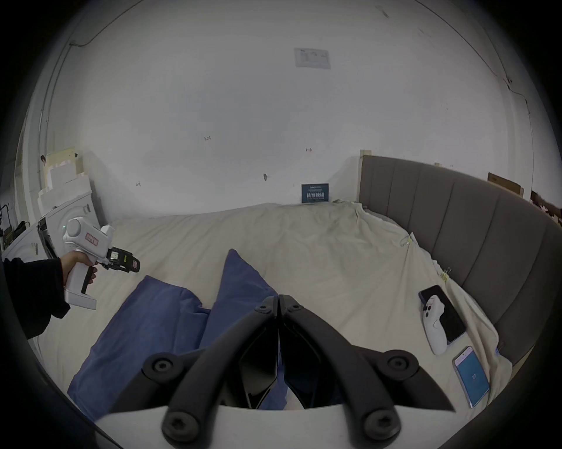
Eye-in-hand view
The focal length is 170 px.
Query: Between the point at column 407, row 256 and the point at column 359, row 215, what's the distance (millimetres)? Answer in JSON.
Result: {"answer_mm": 364}
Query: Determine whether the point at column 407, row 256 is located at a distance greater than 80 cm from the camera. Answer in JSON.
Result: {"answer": false}
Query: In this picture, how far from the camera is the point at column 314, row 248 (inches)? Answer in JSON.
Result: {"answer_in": 22.3}
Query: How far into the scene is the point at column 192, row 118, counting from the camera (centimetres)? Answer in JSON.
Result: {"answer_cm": 87.5}
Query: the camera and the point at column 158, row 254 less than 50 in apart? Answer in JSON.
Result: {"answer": true}
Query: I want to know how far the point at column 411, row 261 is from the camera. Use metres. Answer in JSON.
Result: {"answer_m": 0.421}
